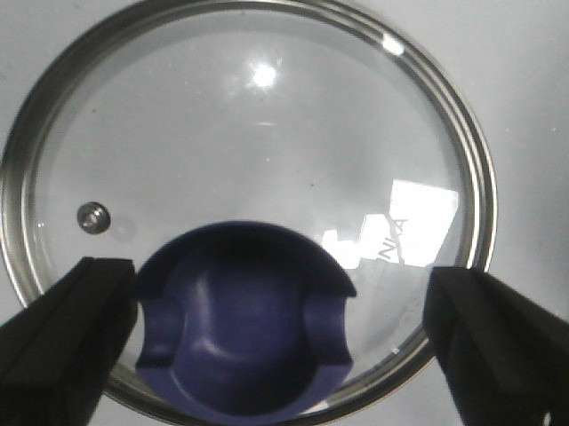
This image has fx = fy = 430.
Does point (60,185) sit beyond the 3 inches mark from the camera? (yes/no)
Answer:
Yes
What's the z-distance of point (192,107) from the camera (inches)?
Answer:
5.9
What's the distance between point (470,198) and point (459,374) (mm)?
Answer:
94
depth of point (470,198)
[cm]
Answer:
16.3
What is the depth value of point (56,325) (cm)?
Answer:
8.0
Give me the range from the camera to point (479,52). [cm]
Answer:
14.8
